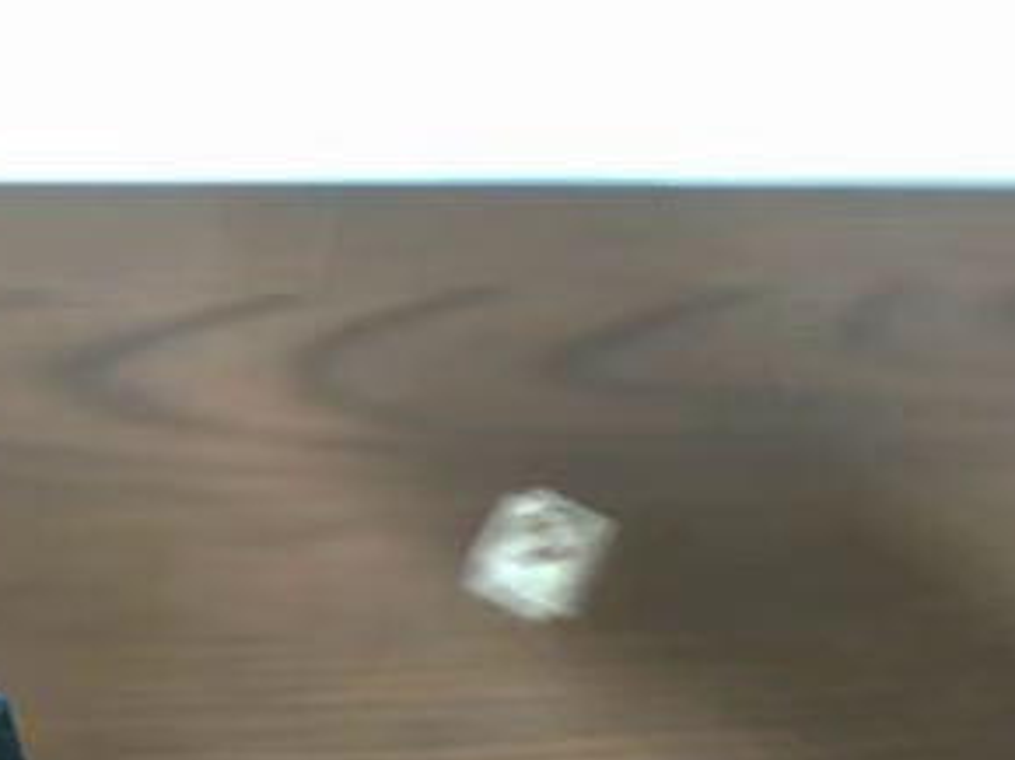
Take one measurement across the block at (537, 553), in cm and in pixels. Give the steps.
Actual span ≈ 4.7 cm
Endpoints: (514, 610), (561, 497)
Apparent span = √((561 − 514)² + (610 − 497)²) = 122 px
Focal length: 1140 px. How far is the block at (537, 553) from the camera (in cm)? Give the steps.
Distance from the camera = focal length × actual span ÷ apparent span = 1140 × 4.7 ÷ 122 = 43.9 cm
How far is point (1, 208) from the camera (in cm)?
50.2
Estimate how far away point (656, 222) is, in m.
0.539
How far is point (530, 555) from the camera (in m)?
0.402
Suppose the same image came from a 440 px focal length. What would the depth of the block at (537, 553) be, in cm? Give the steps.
Distance from the camera = focal length × actual span ÷ apparent span = 440 × 4.7 ÷ 122 = 17.0 cm
